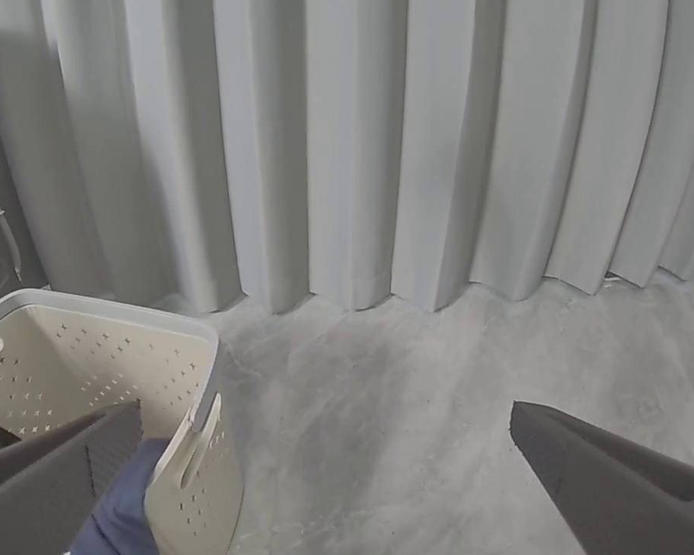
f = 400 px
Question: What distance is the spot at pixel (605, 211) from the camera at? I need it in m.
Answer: About 0.907 m.

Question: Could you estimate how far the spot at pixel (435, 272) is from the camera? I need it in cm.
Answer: It's about 94.6 cm away.

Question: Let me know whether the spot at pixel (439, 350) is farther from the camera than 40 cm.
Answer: Yes.

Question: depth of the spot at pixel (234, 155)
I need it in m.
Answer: Its depth is about 0.813 m.

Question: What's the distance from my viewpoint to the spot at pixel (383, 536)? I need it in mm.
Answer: 582 mm, roughly.

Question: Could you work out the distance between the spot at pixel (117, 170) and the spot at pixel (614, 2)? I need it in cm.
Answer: Roughly 117.7 cm.

